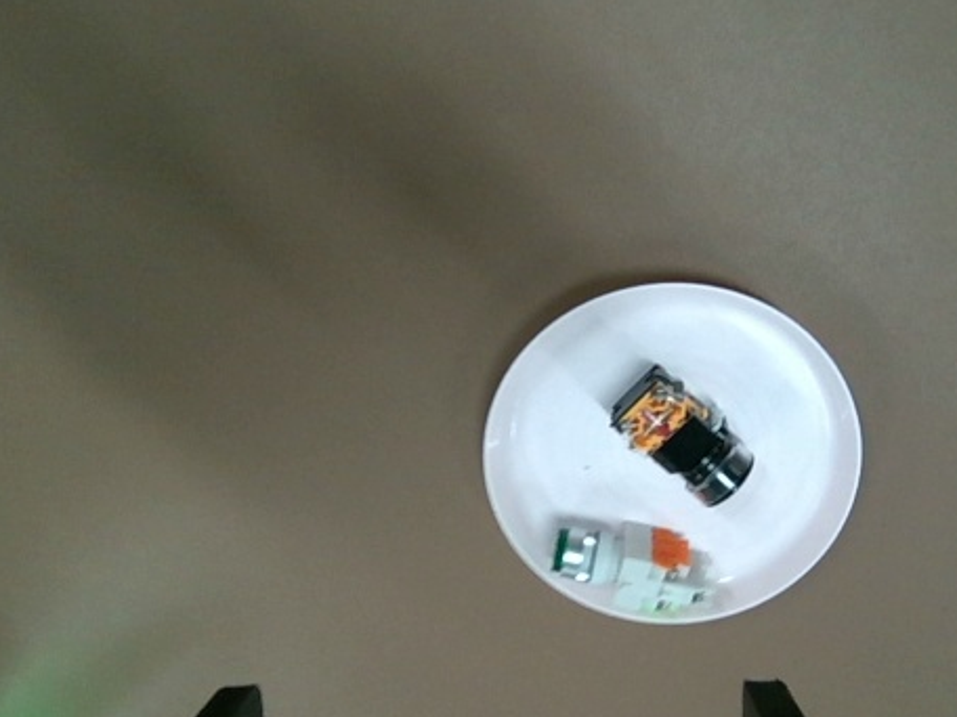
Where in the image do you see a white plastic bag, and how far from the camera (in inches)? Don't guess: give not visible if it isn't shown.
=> not visible
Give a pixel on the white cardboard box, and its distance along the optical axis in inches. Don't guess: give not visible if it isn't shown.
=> not visible
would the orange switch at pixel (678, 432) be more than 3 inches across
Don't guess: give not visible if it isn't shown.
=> No
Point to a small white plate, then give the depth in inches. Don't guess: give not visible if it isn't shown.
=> (783, 399), 15.6 inches
